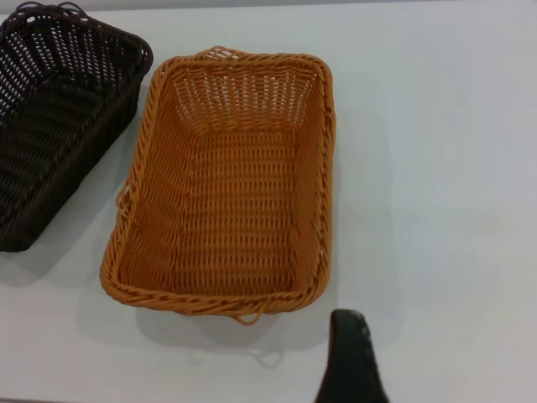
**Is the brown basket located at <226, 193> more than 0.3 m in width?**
no

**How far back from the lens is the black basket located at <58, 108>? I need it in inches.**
24.7 in

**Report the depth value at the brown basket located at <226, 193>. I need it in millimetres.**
547 mm

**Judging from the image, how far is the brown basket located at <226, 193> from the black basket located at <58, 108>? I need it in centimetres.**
25.0 cm

